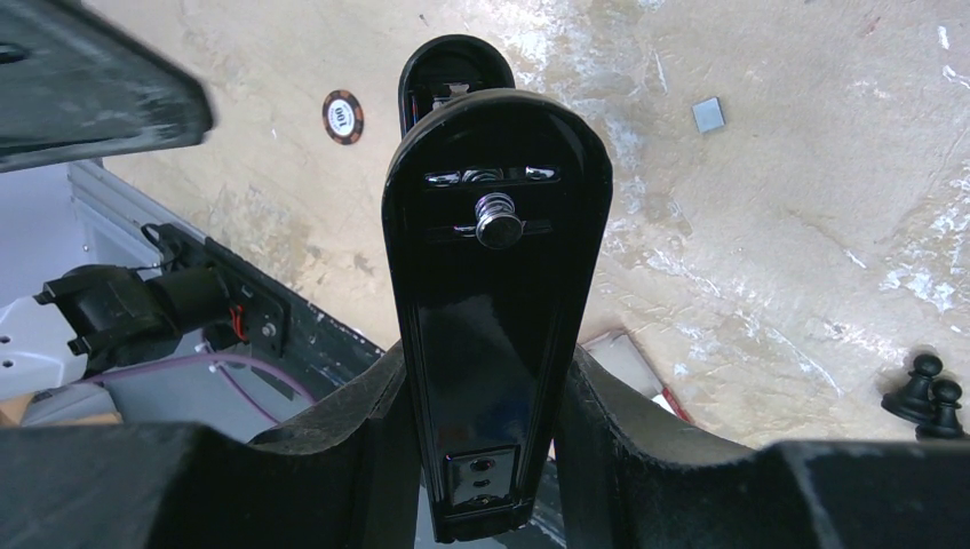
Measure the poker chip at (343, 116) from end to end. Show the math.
Actual size ≈ 3.9 cm
Edges: (343, 90), (343, 144)
Size in the image = 144 - 90 = 54 px
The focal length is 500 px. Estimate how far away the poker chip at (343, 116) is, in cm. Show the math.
Distance = focal length * actual size / size in the image = 500 * 3.9 / 54 = 36.1 cm
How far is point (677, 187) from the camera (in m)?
0.275
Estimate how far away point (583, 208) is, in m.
0.082
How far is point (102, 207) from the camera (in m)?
0.605
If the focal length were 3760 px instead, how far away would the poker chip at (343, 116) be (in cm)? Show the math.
Distance = focal length * actual size / size in the image = 3760 * 3.9 / 54 = 271.6 cm
